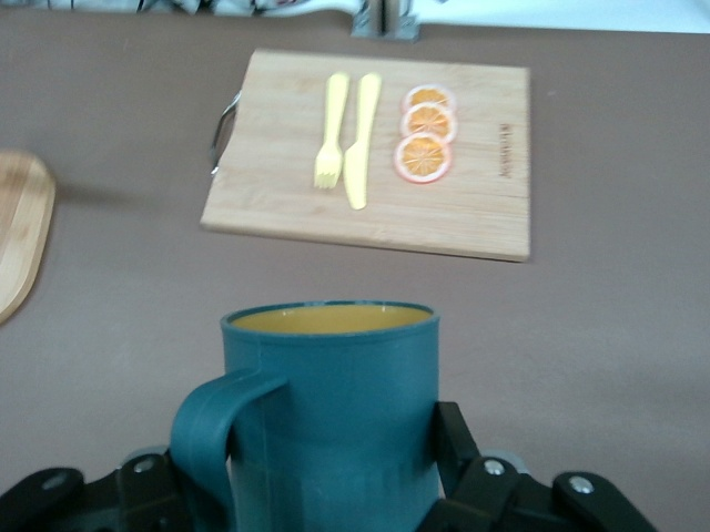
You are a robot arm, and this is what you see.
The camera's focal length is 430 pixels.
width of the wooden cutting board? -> About 32.1 cm.
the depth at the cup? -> About 11.8 cm.
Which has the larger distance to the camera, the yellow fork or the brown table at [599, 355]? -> The yellow fork.
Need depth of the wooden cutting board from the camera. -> About 43.5 cm.
